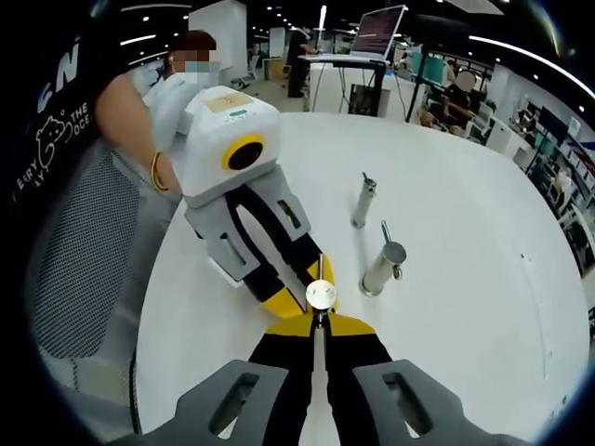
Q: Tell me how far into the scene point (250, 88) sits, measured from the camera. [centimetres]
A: 359.3
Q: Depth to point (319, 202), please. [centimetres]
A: 25.4
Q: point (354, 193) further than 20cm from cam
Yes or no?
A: Yes.
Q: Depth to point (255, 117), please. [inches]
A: 3.4
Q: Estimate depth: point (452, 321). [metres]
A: 0.154
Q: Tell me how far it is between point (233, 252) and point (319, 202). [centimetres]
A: 15.1
